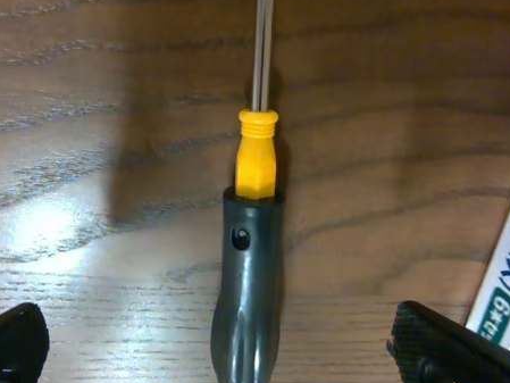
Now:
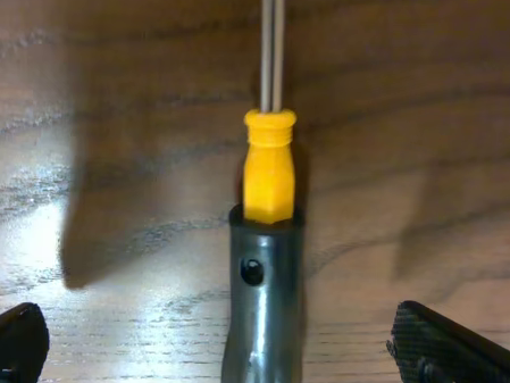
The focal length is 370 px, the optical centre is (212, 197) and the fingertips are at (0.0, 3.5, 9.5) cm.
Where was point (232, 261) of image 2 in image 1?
[224, 233]
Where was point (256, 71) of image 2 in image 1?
[249, 79]
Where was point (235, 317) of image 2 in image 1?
[225, 279]
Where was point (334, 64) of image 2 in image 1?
[310, 78]
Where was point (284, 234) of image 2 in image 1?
[267, 207]
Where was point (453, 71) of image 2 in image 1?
[403, 86]
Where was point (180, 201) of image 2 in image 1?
[183, 183]
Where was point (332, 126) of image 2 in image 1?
[308, 127]
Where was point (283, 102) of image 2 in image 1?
[269, 104]
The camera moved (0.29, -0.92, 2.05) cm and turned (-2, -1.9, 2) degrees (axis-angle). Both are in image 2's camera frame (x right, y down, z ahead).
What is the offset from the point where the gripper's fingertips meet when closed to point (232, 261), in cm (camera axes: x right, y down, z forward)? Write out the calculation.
Match in image 1: (224, 233)
Lens distortion: small
Corrected for the turn = (224, 233) rotated by (2, 1.9, -2) degrees = (237, 219)
Shift in y = 219 - 261 = -42 px
Pixels from centre = 219 - 197 = 22 px
Depth = (focal length * move down - pixels from centre * move ahead) / shift = (370 * (-0.92) - 22 * 2.05) / (-42) = (-340.4 - 45.1) / (-42) = -385.5 / (-42) = 9.2 cm
Right of the camera = (x - centre x) * depth / focal length = (232 - 212) * 9.2 / 370 = 0.5 cm
Down from the camera = (y - centre y) * depth / focal length = (261 - 197) * 9.2 / 370 = 1.6 cm
From the fingertips = (right, down, depth) - fingertips = (0.5, 1.6, 9.2) - (0.0, 3.5, 9.5) = (0.5, -1.9, -0.3) cm
Between the fingers? no
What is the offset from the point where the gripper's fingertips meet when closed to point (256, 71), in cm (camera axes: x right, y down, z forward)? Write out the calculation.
Match in image 1: (249, 79)
Lens distortion: small
Corrected for the turn = (249, 79) rotated by (2, 1.9, -2) degrees = (258, 63)
Shift in y = 63 - 71 = -8 px, too small to triangulate
Estimated depth ~ 8.2 cm
Right of the camera = (x - centre x) * depth / focal length = (256 - 212) * 8.2 / 370 = 1.0 cm
Down from the camera = (y - centre y) * depth / focal length = (71 - 197) * 8.2 / 370 = -2.8 cm
From the fingertips = (right, down, depth) - fingertips = (1.0, -2.8, 8.2) - (0.0, 3.5, 9.5) = (1.0, -6.3, -1.3) cm
Between the fingers? no
